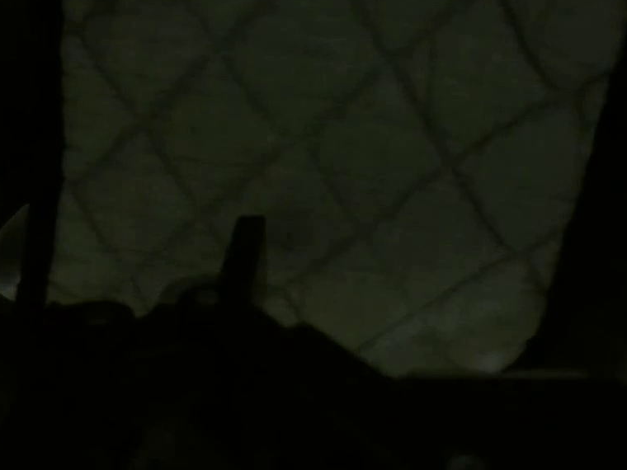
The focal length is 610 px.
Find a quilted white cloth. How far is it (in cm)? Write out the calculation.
Pixel: (345, 34)
Endpoints: (65, 112), (592, 127)
Apparent size = √((592 - 65)² + (127 - 112)²) = 527 px
Actual size ≈ 14.2 cm
Depth = focal length · actual size / apparent size = 610 · 14.2 / 527 = 16.4 cm
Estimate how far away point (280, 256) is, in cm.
17.1
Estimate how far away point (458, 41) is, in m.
0.151
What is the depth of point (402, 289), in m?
0.175
